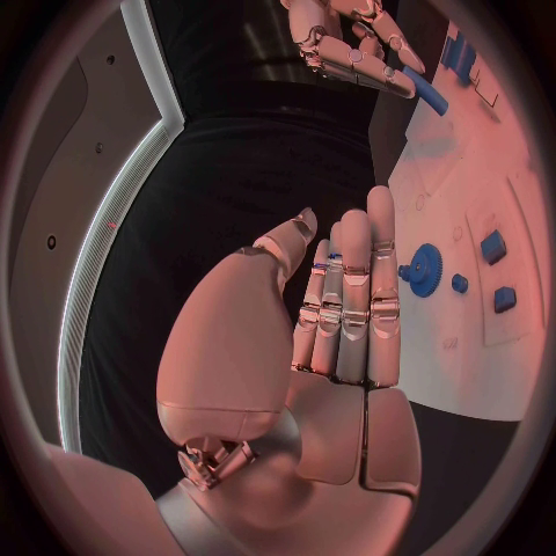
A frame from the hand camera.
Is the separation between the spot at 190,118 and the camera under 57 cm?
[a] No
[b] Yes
[a]
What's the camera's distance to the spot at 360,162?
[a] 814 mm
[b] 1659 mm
[a]
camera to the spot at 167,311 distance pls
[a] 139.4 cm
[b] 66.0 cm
[b]
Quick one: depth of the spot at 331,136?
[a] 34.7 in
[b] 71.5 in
[a]
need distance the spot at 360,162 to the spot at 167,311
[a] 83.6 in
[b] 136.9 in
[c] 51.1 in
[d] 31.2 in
[c]
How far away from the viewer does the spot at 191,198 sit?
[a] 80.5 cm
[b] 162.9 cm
[a]
